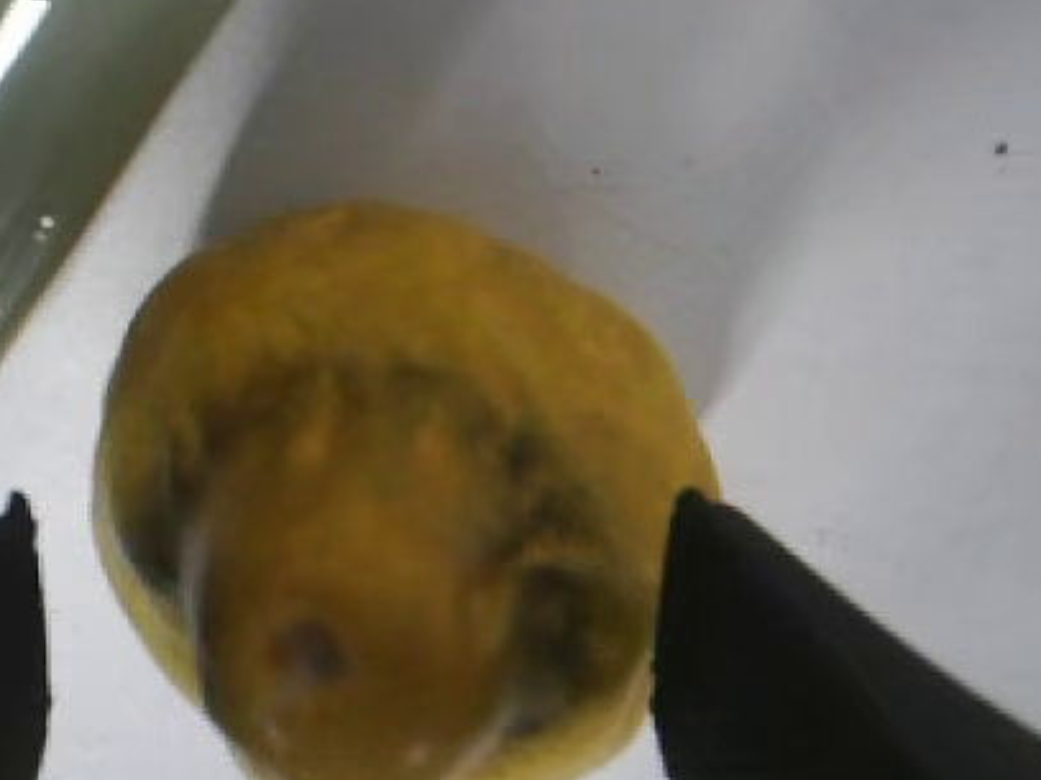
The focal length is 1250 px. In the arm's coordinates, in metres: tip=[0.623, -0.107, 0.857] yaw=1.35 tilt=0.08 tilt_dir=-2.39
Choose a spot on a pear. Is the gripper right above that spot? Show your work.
Pear: pixel (397, 515)
Spot straight below the gripper: (351, 574)
Offset right in the picture ≈ 0.005 m
Offset up in the picture ≈ 0.010 m
Picture right, in the arm's axes = (cos(yaw), sin(yaw)) = (cos(1.35), sin(1.35)) = (0.219, 0.976)
Picture up, in the arm's axes = (-sin(yaw), cos(yaw)) = (-0.976, 0.219)
Move = offset right · picture right + offset up · picture up = 0.005 · (0.219, 0.976) + 0.010 · (-0.976, 0.219) = (-0.009, 0.007) m
Target = tip + move = (0.623, -0.107) + (-0.009, 0.007) = (0.614, -0.100) m
Length of the move = √((-0.009)² + 0.007²) = 0.011 m
Lined up (within 0.02 m)? 0.011 < 0.02, so yes
